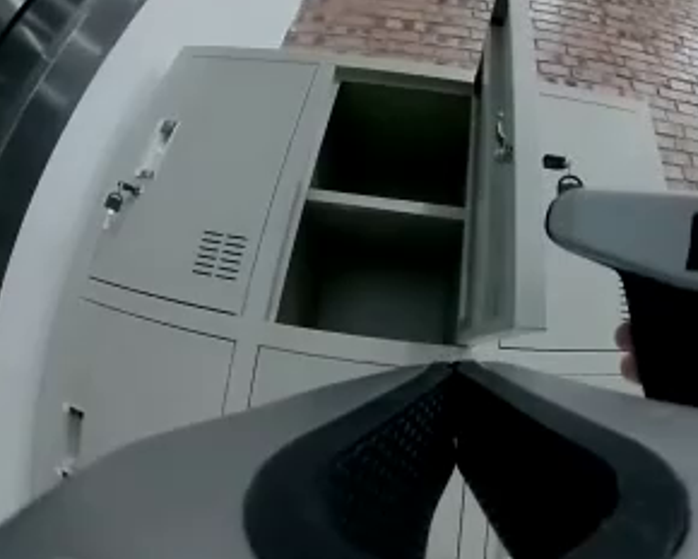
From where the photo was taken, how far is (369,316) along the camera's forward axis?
2.419 feet

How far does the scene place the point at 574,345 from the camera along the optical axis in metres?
0.415

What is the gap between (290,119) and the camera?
541mm

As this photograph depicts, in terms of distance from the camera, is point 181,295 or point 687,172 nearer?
point 181,295

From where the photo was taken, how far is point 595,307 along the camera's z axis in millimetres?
418

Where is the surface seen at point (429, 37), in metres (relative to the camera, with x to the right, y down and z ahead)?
(0.244, -0.822, 1.037)

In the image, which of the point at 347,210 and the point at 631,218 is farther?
the point at 347,210

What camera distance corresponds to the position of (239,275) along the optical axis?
49.4cm

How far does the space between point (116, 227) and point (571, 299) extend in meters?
0.660

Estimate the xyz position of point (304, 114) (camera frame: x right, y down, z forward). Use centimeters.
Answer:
(-7.8, -25.3, 53.9)

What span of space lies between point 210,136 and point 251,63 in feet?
0.520

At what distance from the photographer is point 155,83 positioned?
0.607 meters

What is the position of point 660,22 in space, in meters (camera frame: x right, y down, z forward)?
(1.325, -1.087, 0.935)

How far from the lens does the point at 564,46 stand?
967 millimetres

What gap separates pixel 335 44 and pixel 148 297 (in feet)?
3.306

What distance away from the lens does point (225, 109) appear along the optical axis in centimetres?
56.0

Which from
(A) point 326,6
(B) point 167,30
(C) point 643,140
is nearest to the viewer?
(C) point 643,140

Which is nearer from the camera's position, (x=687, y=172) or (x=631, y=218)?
(x=631, y=218)

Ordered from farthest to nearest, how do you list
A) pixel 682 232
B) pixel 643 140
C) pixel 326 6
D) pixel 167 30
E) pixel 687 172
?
1. pixel 326 6
2. pixel 687 172
3. pixel 167 30
4. pixel 643 140
5. pixel 682 232

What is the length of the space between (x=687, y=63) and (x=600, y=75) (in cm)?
51.2

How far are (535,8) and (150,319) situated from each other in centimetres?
154.7

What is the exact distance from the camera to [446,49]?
40.09 inches

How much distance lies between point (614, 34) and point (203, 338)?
1.640 metres
